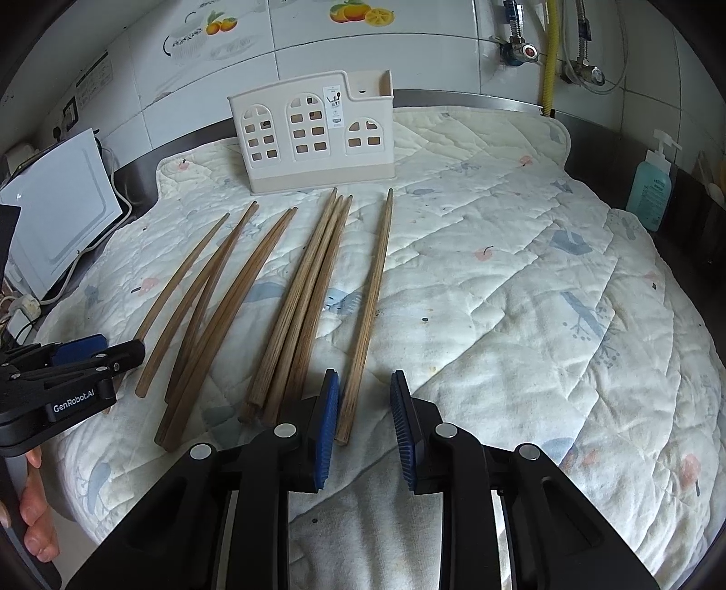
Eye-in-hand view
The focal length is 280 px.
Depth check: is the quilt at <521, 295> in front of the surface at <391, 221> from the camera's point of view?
Yes.
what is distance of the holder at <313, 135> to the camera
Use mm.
269 mm.
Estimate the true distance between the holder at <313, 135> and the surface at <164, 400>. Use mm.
293 mm.
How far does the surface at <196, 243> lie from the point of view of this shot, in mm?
250 mm.
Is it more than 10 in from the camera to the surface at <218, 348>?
No.
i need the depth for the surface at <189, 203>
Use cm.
36.3 cm.
